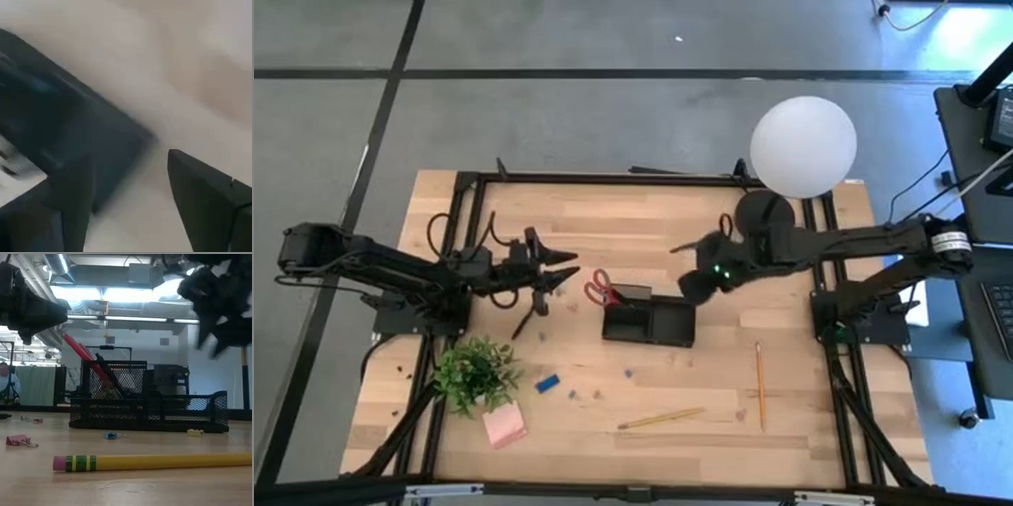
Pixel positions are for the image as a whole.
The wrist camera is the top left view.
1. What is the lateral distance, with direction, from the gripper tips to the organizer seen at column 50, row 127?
Left by 7.6cm
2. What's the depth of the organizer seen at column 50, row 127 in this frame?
24.3cm
